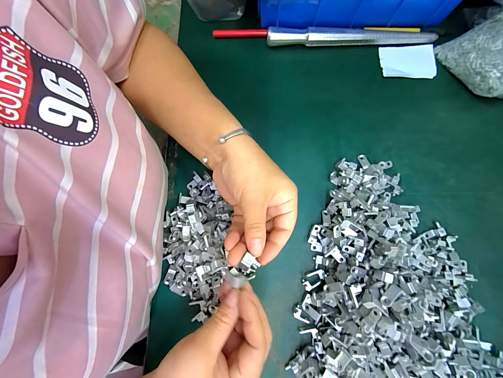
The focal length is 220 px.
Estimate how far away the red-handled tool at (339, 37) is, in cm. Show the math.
Edge pixels: (213, 35), (438, 35)
Real span across the line of sight ≈ 33.8 cm
Span in pixels = 438 − 213 = 225 px
Distance from the camera = focal length × real span ÷ span in pixels = 220 × 33.8 ÷ 225 = 33.0 cm
